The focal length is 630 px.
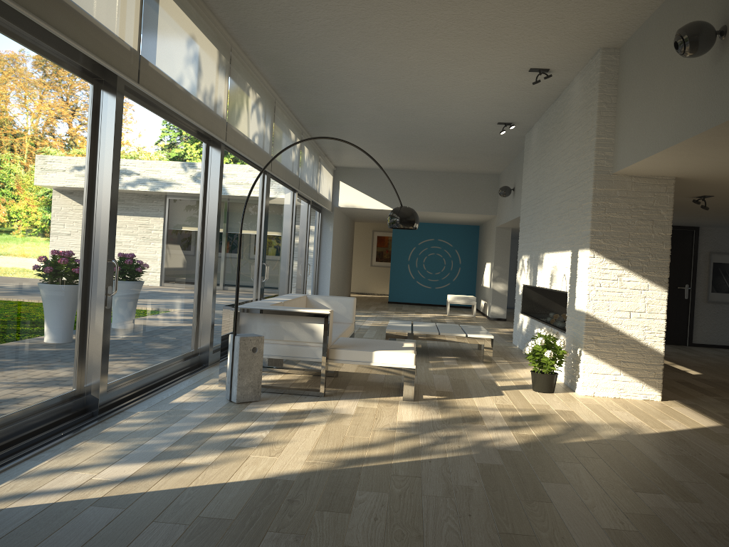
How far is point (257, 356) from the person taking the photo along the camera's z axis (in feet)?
14.9

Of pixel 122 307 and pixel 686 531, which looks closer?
pixel 686 531

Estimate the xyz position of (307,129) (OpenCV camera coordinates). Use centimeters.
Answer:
(-87, -210, 973)

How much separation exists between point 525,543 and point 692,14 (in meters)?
3.45

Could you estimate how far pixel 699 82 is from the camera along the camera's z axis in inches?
153

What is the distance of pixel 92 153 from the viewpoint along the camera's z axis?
156 inches

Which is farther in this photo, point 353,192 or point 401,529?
point 353,192

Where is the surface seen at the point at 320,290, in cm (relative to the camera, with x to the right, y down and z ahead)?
(-95, 55, 1349)

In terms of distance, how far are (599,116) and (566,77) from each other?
110 centimetres

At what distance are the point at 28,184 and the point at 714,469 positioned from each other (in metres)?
4.08

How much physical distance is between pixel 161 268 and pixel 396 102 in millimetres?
4018

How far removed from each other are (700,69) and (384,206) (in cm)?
966

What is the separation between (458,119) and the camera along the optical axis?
850cm

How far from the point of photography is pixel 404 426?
411 centimetres

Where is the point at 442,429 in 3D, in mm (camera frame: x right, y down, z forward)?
(508, 1067, 4115)

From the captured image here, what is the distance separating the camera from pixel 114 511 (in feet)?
8.29

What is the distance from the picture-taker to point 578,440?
4026mm

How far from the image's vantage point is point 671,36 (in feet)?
14.3

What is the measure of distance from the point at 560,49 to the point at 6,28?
4.40 meters

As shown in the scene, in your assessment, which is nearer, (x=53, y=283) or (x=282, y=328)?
(x=53, y=283)

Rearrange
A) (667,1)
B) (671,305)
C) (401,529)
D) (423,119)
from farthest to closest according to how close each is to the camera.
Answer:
1. (671,305)
2. (423,119)
3. (667,1)
4. (401,529)

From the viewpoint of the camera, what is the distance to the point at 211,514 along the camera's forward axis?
255 cm

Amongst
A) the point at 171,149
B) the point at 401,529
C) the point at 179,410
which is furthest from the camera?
the point at 171,149
